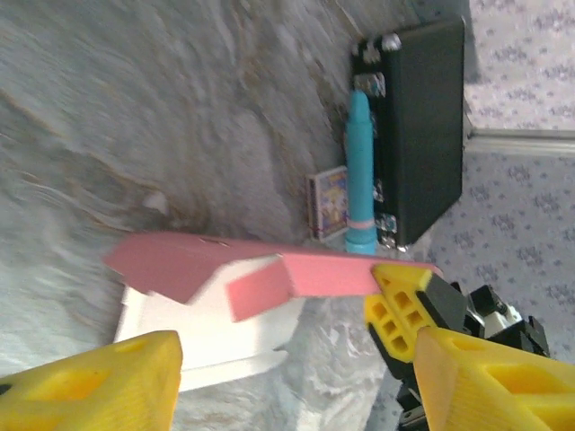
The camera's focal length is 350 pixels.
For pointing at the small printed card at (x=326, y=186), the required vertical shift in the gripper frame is down.
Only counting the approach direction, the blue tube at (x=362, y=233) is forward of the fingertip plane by 14.0 inches.
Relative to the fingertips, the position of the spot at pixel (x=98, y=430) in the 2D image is lower.
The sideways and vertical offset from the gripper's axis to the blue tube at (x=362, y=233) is 3.6 inches right and 6.2 inches down.
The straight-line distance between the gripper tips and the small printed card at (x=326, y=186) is 14.0 inches.
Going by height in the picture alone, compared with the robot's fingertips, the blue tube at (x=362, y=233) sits higher.
